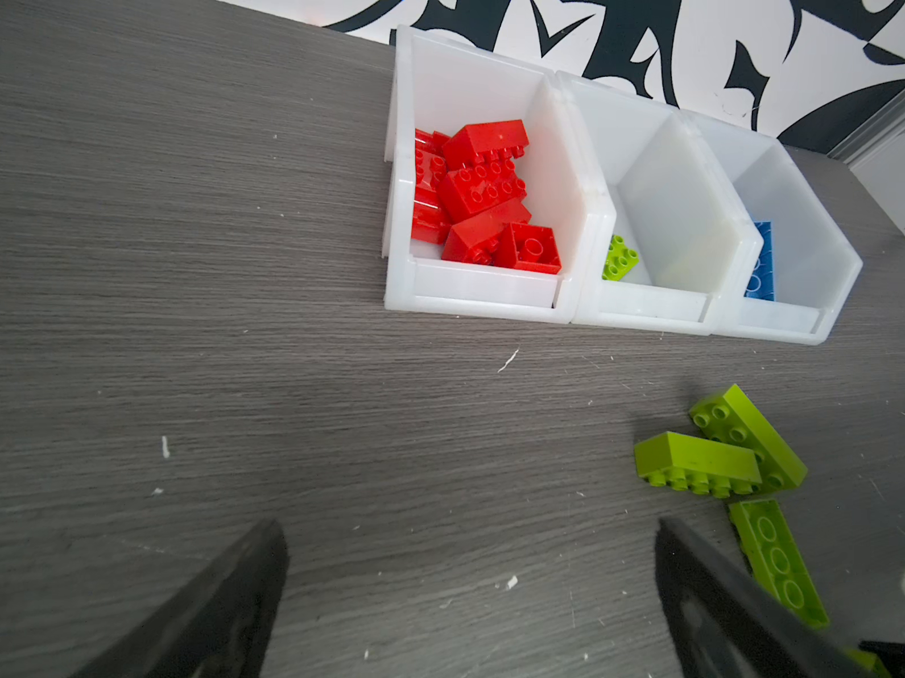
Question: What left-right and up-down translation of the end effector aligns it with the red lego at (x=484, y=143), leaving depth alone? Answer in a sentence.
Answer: Pointing the fingers straight at the red lego at (x=484, y=143) calls for a shift of 1.6cm to the right and 7.4cm up.

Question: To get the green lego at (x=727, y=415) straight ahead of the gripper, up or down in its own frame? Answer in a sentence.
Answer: To aim directly at the green lego at (x=727, y=415), the end effector must shift, in its own frame, down.

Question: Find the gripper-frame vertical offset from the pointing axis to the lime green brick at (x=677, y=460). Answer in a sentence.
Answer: The gripper's vertical error to the lime green brick at (x=677, y=460), expressed in its own frame, is 7.5cm down.

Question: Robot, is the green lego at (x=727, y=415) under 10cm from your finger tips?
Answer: no

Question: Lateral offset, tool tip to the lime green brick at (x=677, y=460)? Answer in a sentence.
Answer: Relative to the jaws, the side-to-side position of the lime green brick at (x=677, y=460) is 12.3cm to the right.

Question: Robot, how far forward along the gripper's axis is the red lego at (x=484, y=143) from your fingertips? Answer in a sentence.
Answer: The fingertips would draw even with the red lego at (x=484, y=143) after a forward move of 23.7cm.

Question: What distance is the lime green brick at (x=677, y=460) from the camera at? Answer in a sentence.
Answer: The distance between the lens and the lime green brick at (x=677, y=460) is 21.8cm.

